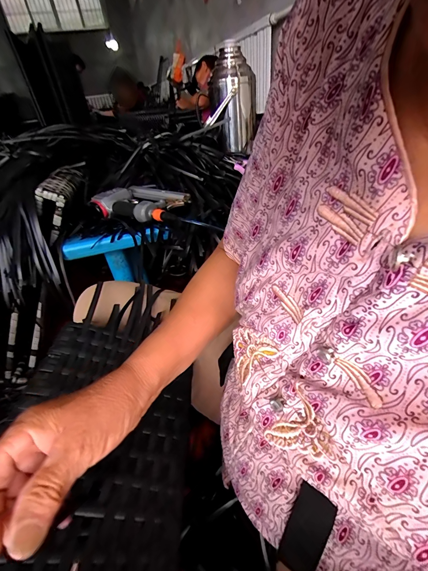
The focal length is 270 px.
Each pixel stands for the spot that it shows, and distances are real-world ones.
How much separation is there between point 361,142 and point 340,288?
7.9 cm

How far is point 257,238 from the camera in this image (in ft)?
0.810

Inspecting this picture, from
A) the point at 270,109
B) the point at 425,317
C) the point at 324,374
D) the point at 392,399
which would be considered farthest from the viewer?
the point at 270,109

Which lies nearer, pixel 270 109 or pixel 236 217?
pixel 270 109

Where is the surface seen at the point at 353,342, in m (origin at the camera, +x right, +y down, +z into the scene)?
(0.082, 0.034, 0.160)

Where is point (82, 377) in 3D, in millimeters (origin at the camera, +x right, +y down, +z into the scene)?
(-158, 110, 326)

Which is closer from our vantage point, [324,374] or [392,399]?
[392,399]

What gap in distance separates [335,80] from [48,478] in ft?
1.013

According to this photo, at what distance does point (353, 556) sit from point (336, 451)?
0.332 ft

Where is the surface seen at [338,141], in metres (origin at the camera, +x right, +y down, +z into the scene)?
(0.070, -0.081, 0.153)

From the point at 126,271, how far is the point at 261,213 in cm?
62.5

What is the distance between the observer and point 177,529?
0.251 metres

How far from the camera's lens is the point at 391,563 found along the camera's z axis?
0.651 feet

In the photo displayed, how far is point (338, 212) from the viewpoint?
0.158 metres

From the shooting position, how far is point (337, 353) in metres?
0.167

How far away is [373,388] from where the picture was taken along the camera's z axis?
0.508 feet

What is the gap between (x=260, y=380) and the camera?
0.233 m

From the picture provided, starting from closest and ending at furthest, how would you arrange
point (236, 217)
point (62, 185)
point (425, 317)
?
point (425, 317) < point (236, 217) < point (62, 185)

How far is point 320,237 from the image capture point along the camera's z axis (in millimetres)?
166

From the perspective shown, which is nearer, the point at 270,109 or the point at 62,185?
the point at 270,109

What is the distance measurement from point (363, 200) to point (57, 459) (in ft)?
0.818

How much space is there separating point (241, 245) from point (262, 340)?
0.411ft

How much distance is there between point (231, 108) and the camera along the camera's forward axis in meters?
0.838
